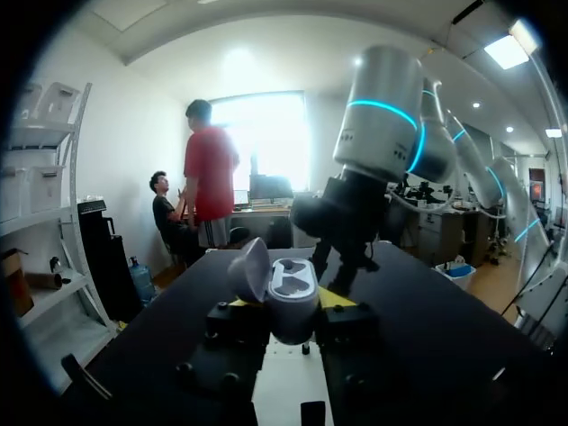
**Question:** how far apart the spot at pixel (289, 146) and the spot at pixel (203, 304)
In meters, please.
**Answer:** 2.70

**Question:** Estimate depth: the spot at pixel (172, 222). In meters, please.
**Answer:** 1.72

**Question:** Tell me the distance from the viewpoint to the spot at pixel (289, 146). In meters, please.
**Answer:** 2.73

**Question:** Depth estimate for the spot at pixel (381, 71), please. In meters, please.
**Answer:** 0.15

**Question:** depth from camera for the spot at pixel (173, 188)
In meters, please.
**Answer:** 2.45

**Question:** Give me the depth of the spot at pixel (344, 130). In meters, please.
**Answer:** 0.21

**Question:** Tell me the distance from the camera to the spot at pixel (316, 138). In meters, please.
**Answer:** 2.69

